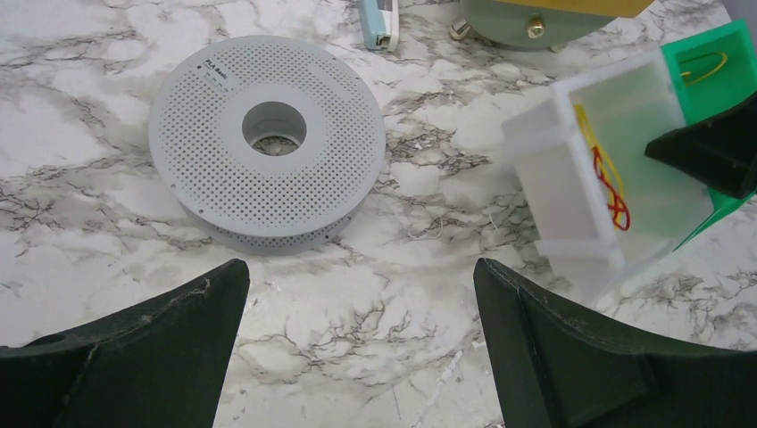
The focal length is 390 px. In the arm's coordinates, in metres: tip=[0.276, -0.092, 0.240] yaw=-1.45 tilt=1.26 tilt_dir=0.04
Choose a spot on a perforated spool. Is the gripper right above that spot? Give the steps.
Perforated spool: at (330, 160)
Spot straight below the gripper: (314, 327)
Offset right in the image: about 0.000 m
Offset up in the image: about 0.134 m
Image right, in the arm's axes = (cos(yaw), sin(yaw)) = (cos(-1.45), sin(-1.45)) = (0.121, -0.993)
Image up, in the arm's axes = (-sin(yaw), cos(yaw)) = (0.993, 0.121)
Move = offset right * image right + offset up * image up = 0.000 * (0.121, -0.993) + 0.134 * (0.993, 0.121) = (0.133, 0.016) m
Target = tip + move = (0.276, -0.092) + (0.133, 0.016) = (0.409, -0.076) m
Distance to move = sqrt(0.133^2 + 0.016^2) = 0.134 m
Lined up (within 0.02 m)? 0.134 >= 0.02, so no
